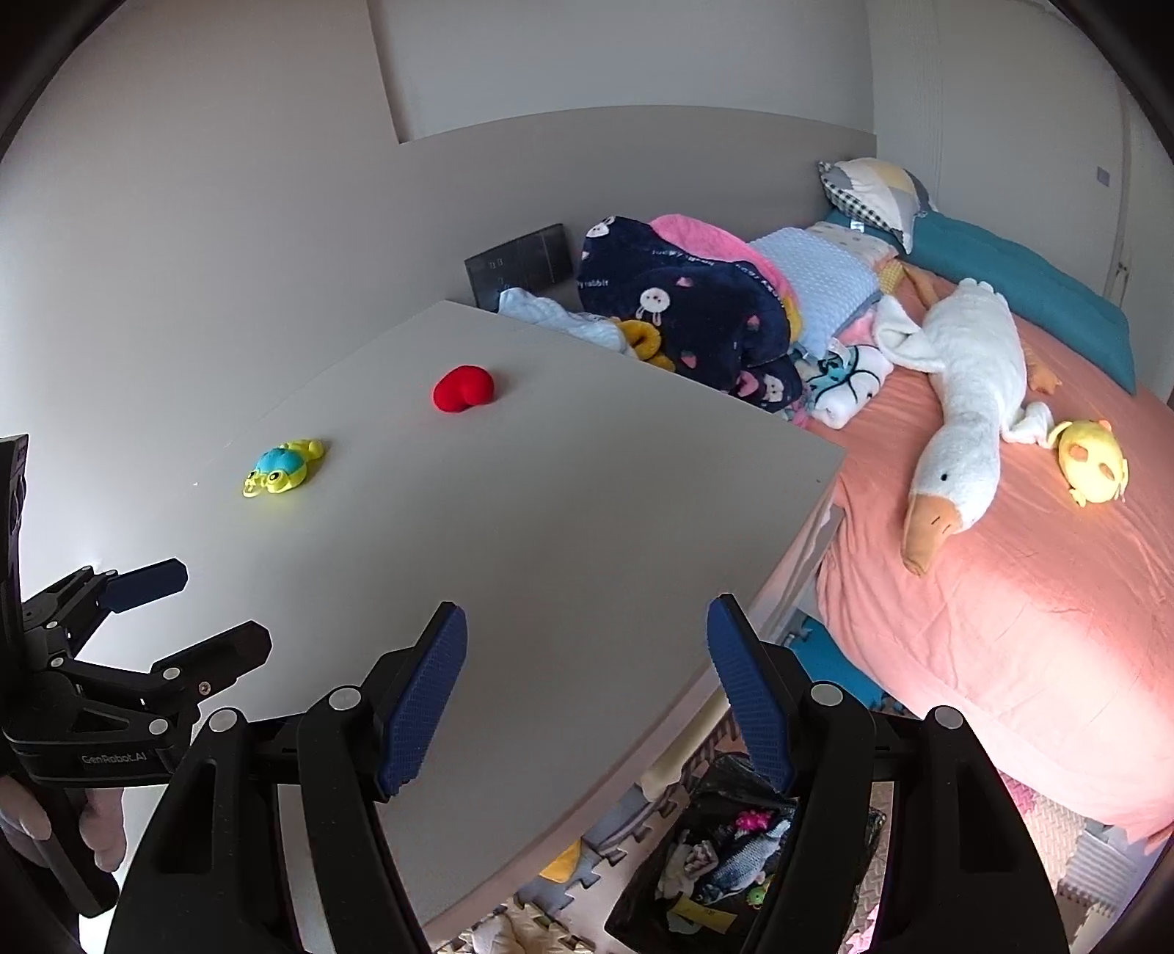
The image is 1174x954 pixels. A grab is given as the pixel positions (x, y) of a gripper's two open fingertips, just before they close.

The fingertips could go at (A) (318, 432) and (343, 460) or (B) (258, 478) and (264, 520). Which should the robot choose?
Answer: B

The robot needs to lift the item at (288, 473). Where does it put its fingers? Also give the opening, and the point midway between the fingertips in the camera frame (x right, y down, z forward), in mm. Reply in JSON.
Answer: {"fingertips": [[247, 520], [328, 453]], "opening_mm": 89, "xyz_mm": [-238, -6, 300]}

